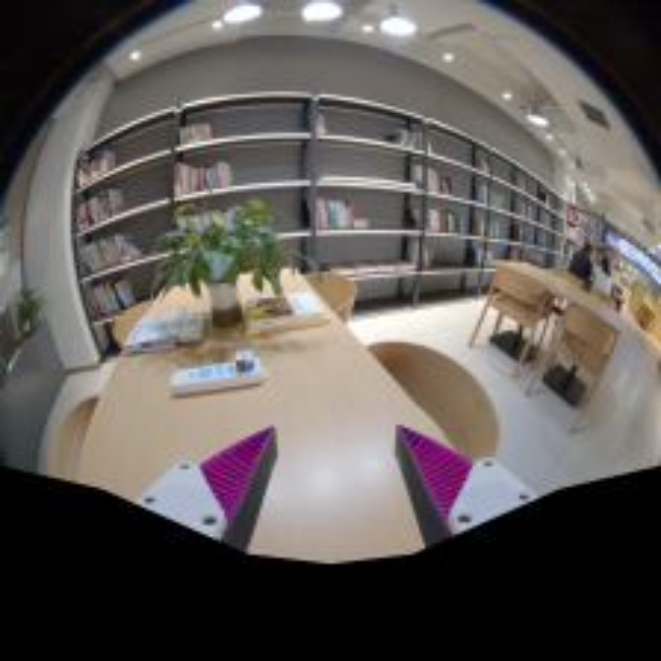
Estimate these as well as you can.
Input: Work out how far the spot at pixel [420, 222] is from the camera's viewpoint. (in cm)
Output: 223 cm
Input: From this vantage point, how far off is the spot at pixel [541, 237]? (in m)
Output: 3.19 m
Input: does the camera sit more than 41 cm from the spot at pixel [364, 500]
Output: No
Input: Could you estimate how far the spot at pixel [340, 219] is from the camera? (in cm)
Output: 209 cm
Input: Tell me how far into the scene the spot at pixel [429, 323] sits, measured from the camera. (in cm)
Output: 232 cm
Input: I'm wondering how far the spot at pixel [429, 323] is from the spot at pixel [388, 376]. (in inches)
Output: 78 in
